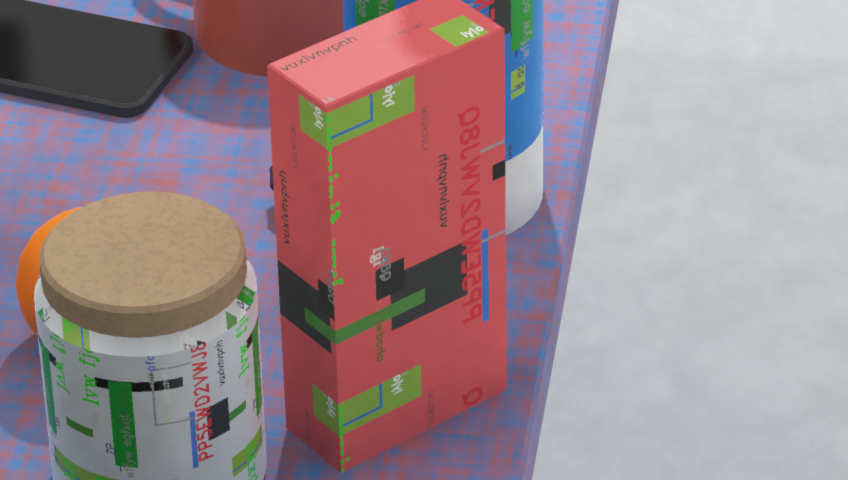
Operator: From the camera, how far is the jar at pixel column 150, row 343?
Robot: 134 cm
Operator: Camera distance of the surface at column 226, row 329?
Robot: 135 cm
Operator: What's the distance to the box at pixel column 390, row 227 from the camera position?
Robot: 138 cm
